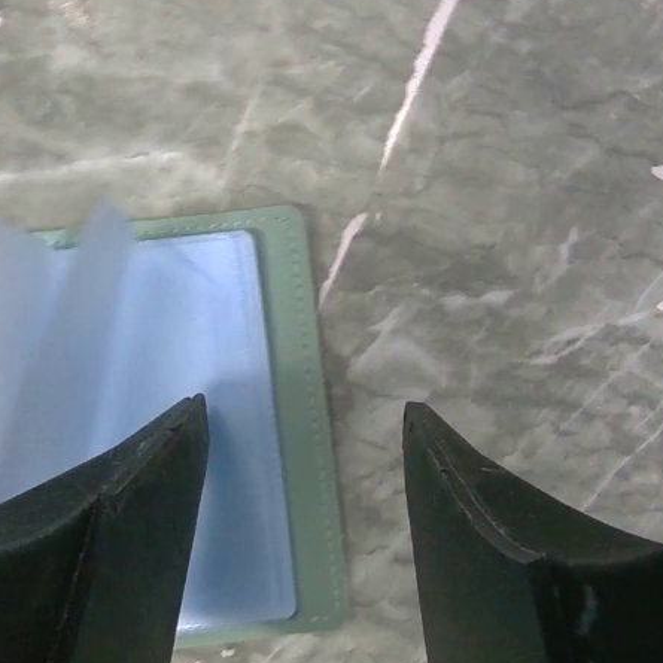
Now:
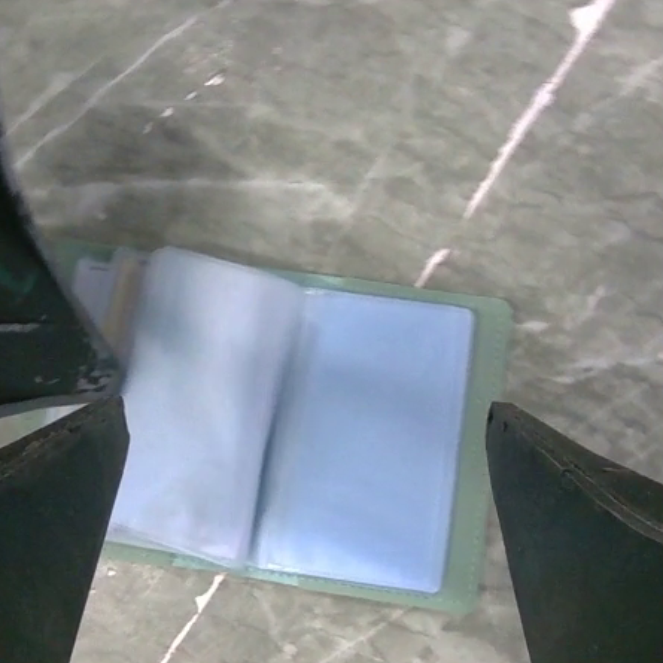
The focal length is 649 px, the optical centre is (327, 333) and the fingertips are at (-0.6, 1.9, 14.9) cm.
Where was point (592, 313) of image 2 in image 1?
[567, 267]
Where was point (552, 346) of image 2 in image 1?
[522, 319]
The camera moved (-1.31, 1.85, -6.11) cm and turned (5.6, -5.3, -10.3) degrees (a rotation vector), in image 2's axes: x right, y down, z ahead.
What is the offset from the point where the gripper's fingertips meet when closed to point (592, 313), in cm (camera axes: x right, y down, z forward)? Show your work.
Match in image 1: (567, 267)
Lens distortion: small
Corrected for the turn = (567, 267) rotated by (-5.6, 5.3, 10.3) degrees = (640, 380)
Disparity in y = 380 - 313 = 67 px
Pixels from centre = 380 - 333 = 47 px
Depth = (focal length * move down - pixels from centre * move ahead) / disparity = (649 * 1.85 - 47 * (-6.11)) / 67 = (1200.65 - (-287.17)) / 67 = 1487.82 / 67 = 22.2 cm
Right of the camera = (x - centre x) * depth / focal length = (592 - 327) * 22.2 / 649 = 9.1 cm
Down from the camera = (y - centre y) * depth / focal length = (313 - 333) * 22.2 / 649 = -0.7 cm
From the fingertips = (right, down, depth) - fingertips = (9.1, -0.7, 22.2) - (-0.6, 1.9, 14.9) = (9.7, -2.6, 7.3) cm
Between the fingers? no
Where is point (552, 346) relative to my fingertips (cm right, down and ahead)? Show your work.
Match in image 1: (522, 319)
Lens distortion: small
Corrected for the turn = (522, 319) rotated by (-5.6, 5.3, 10.3) degrees = (584, 425)
Disparity in y = 425 - 346 = 79 px
Pixels from centre = 425 - 333 = 92 px
Depth = (focal length * move down - pixels from centre * move ahead) / disparity = (649 * 1.85 - 92 * (-6.11)) / 79 = (1200.65 - (-562.12)) / 79 = 1762.77 / 79 = 22.3 cm
Right of the camera = (x - centre x) * depth / focal length = (552 - 327) * 22.3 / 649 = 7.7 cm
Down from the camera = (y - centre y) * depth / focal length = (346 - 333) * 22.3 / 649 = 0.4 cm
From the fingertips = (right, down, depth) - fingertips = (7.7, 0.4, 22.3) - (-0.6, 1.9, 14.9) = (8.3, -1.5, 7.4) cm
Between the fingers? no
